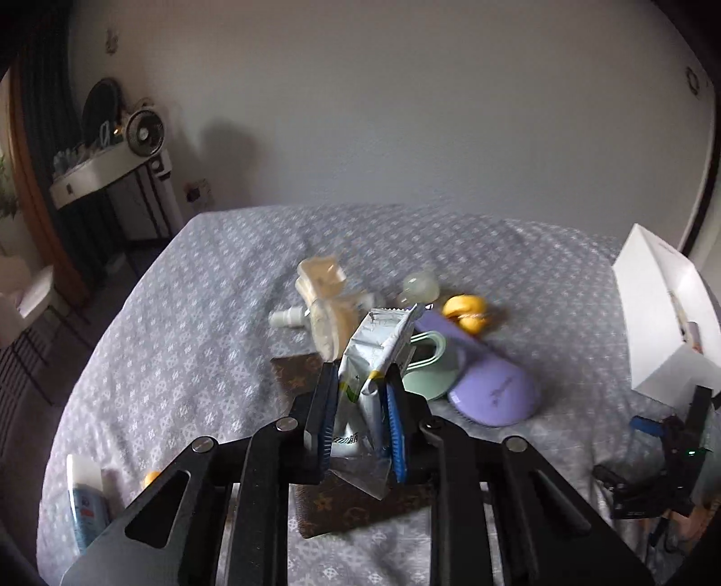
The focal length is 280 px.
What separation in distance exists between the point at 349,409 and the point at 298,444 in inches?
1.31

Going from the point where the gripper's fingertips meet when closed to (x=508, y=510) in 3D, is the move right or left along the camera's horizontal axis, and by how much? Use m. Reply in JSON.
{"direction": "right", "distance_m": 0.039}

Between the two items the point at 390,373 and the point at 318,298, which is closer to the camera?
the point at 390,373

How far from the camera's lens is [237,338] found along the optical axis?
29.1cm

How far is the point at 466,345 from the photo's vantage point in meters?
0.252

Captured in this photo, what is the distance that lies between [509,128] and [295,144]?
2.445ft

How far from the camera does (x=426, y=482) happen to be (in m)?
0.066

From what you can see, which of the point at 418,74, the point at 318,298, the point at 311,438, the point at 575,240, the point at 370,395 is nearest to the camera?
the point at 311,438

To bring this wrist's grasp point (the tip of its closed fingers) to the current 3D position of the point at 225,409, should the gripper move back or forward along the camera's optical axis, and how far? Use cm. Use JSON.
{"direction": "forward", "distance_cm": 9.9}

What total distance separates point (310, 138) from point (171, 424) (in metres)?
0.894

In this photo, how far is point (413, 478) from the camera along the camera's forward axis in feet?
0.214

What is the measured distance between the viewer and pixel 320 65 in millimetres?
623

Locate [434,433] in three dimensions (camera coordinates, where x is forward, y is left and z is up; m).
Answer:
(0.073, -0.022, -0.040)

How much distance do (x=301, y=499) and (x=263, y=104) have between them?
997mm

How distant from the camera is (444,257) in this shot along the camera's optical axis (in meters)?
0.393

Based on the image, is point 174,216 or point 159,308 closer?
point 159,308

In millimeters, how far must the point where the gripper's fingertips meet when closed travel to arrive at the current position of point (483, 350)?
171

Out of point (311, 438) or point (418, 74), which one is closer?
point (311, 438)

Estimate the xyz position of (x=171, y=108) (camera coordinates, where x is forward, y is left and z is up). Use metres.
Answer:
(0.629, 0.675, 0.687)

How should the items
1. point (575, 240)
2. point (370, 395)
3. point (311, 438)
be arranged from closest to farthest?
point (311, 438), point (370, 395), point (575, 240)

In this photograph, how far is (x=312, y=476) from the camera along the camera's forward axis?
2.64 inches

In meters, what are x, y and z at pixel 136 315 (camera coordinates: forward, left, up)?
(0.330, 0.351, -0.024)

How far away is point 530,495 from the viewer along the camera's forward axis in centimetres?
4.6

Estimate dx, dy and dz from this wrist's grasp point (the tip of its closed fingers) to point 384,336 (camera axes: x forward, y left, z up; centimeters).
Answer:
(0.0, -1.2, 1.8)

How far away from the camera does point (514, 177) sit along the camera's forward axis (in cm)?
83.9

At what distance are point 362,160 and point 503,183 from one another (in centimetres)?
53.0

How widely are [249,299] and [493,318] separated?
308 millimetres
